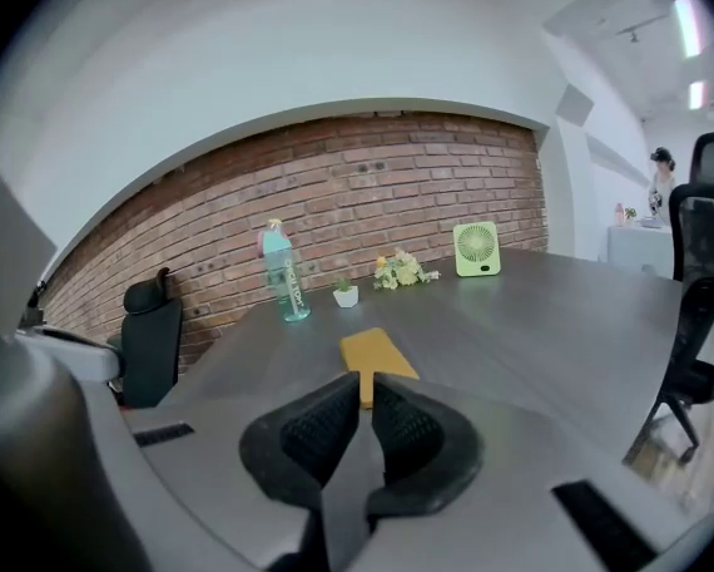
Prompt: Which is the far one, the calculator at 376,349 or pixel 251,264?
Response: Pixel 251,264.

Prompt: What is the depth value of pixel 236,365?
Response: I'd say 34.0 cm.

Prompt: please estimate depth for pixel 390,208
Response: Close to 74.6 cm.

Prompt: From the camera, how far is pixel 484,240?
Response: Maybe 49.3 cm.

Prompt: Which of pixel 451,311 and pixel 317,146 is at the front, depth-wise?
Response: Pixel 451,311, I think.

